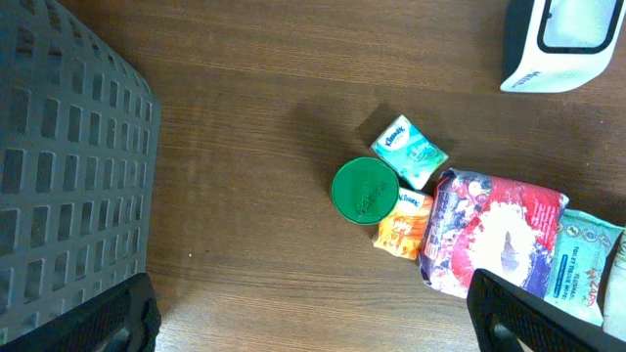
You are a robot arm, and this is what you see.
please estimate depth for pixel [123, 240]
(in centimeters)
about 33.6 cm

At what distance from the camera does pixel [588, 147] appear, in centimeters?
about 38.6 cm

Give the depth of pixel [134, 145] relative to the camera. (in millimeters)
about 339 mm

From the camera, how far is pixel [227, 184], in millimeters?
about 399 mm

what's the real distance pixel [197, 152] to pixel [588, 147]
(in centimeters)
about 48.5 cm

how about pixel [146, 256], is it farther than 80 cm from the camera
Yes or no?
no

